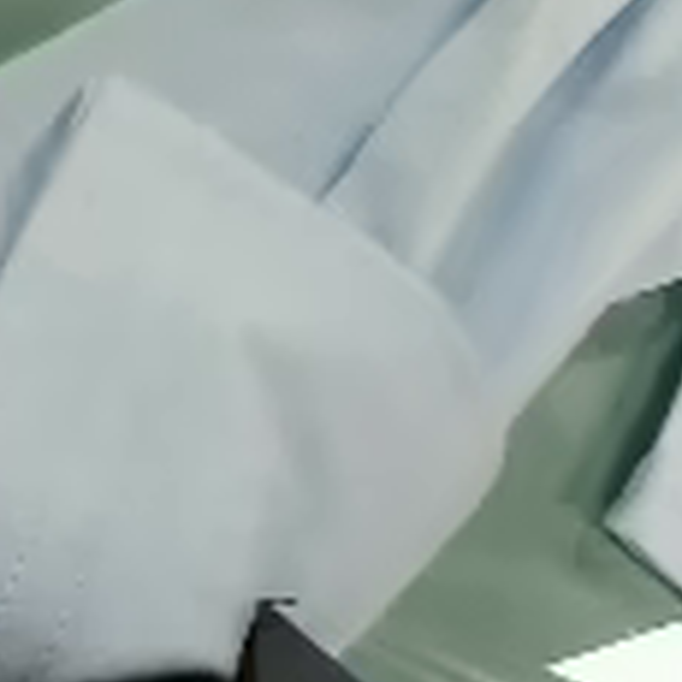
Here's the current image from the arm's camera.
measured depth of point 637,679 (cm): 36.0
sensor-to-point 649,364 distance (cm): 35.4
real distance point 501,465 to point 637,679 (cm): 7.3
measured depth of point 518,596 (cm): 33.8
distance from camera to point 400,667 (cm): 32.0
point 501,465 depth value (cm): 33.2
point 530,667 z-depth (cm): 34.1
